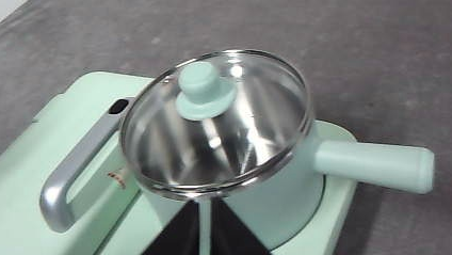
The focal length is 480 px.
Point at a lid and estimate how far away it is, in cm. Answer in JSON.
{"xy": [223, 117], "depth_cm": 36.7}
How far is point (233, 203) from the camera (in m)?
0.339
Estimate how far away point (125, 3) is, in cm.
91.4
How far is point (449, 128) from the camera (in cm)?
48.5
